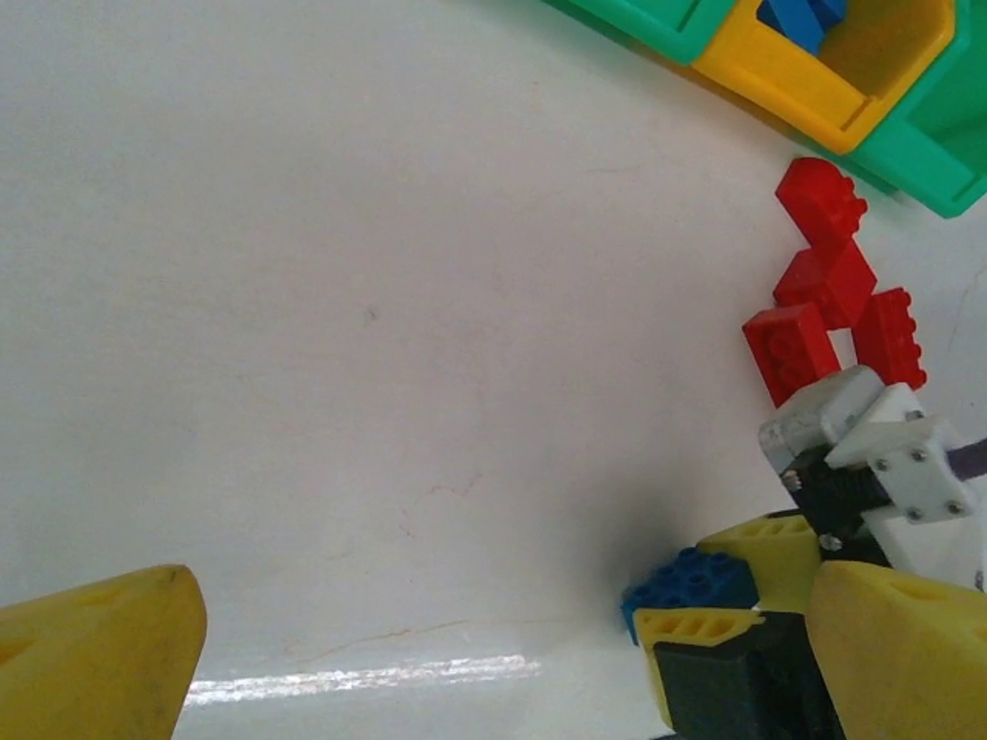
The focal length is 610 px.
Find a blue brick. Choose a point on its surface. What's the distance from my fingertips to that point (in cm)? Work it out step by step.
Where the fingertips would meet: at (504, 594), depth ~ 9.4 cm
Blue brick: at (697, 578), depth ~ 25.2 cm
Forward = object depth - fingertip depth = 25.2 - 9.4 = 15.8 cm
Right of the fingertips ~ 8.4 cm
Down from the fingertips ~ 5.3 cm
Total distance = sqrt(forward**2 + right**2 + down**2) = sqrt(15.8**2 + 8.4**2 + 5.3**2) = 18.7 cm
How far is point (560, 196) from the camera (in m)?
0.27
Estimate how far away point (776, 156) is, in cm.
34.5
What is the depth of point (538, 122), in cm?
26.2
